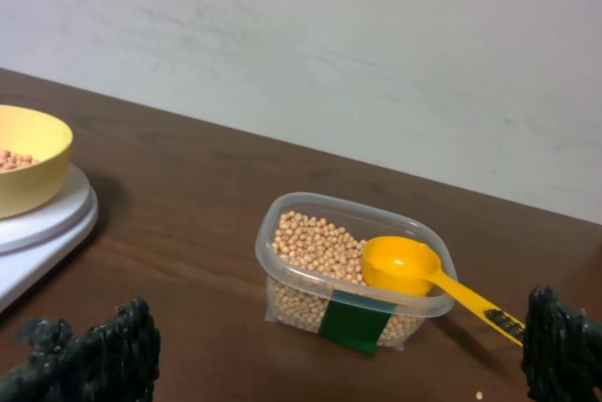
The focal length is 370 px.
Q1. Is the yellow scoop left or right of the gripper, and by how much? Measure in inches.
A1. 2.2 inches right

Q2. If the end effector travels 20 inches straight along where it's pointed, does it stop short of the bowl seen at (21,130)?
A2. No

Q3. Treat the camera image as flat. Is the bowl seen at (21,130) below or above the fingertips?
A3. Above

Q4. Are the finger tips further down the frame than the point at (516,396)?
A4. No

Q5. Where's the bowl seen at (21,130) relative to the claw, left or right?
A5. Left

